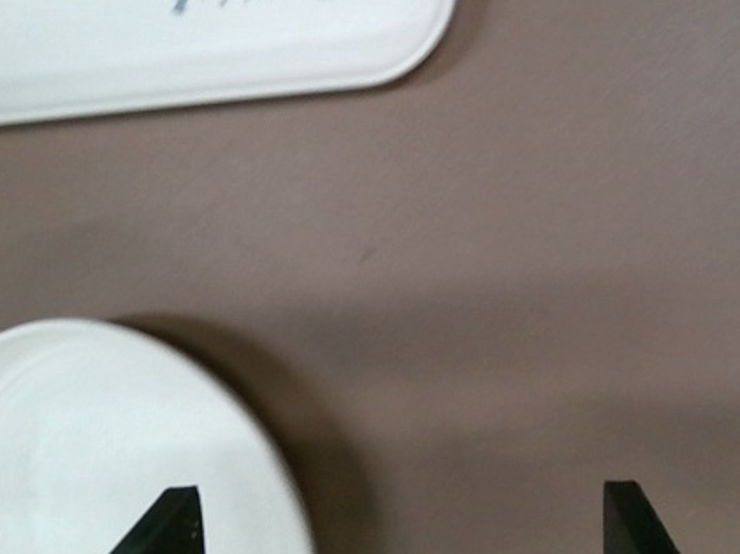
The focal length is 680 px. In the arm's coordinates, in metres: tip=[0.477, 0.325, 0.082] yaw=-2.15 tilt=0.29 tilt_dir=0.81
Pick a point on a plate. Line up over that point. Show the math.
Plate: pixel (64, 422)
Where the gripper would land: (482, 400)
Offset right in the picture ≈ -0.176 m
Offset up in the picture ≈ -0.018 m
Picture right, in the arm's axes = (cos(yaw), sin(yaw)) = (cos(-2.15), sin(-2.15)) = (-0.547, -0.837)
Picture up, in the arm's axes = (-sin(yaw), cos(yaw)) = (0.837, -0.547)
Move = offset right × picture right + offset up × picture up = -0.176 × (-0.547, -0.837) + (-0.018) × (0.837, -0.547) = (0.081, 0.157) m
Goal = tip + move = (0.477, 0.325) + (0.081, 0.157) = (0.558, 0.482) m
Length of the move = √(0.081² + 0.157²) = 0.177 m
Lined up already (within 0.02 m)? 0.177 ≥ 0.02, so no
